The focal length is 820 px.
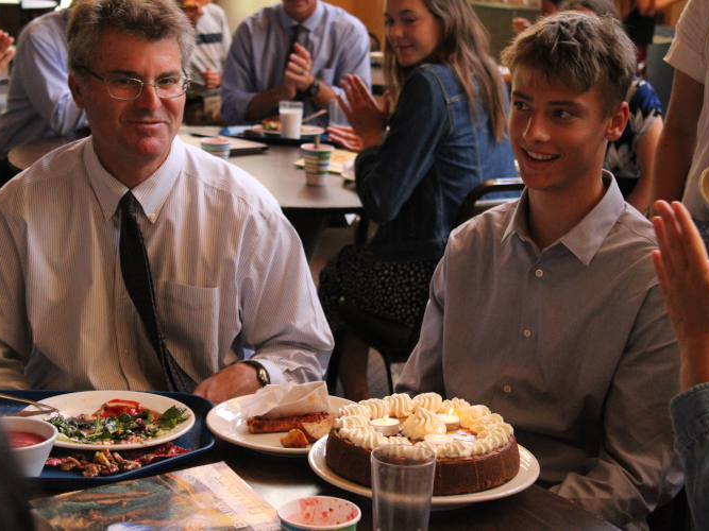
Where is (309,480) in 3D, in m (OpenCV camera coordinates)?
(-0.06, 0.30, 1.16)

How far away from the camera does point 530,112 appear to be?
5.37 feet

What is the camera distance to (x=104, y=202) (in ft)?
5.64

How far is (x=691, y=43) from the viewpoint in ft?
6.84

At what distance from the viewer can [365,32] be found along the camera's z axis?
461 cm

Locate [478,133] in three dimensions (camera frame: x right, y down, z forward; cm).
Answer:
(42, -44, 274)

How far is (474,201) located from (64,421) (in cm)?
140

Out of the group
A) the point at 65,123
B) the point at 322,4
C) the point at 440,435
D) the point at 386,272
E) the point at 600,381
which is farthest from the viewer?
the point at 322,4

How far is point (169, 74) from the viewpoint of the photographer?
1740mm

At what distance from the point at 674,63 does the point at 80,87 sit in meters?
1.48

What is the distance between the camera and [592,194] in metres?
1.63

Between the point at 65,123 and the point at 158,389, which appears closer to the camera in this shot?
the point at 158,389

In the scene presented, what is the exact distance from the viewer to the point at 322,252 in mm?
5330

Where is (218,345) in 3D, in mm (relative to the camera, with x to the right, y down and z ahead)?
(-292, 172, 1774)

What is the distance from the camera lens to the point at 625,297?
4.84 ft

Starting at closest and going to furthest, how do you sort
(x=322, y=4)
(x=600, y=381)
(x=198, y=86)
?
1. (x=600, y=381)
2. (x=322, y=4)
3. (x=198, y=86)

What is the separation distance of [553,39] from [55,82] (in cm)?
261

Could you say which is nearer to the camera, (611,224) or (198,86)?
(611,224)

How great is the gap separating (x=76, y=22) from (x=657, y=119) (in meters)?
2.01

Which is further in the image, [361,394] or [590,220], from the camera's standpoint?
[361,394]

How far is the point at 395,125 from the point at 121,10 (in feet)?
3.78

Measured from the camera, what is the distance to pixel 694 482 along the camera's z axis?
103cm
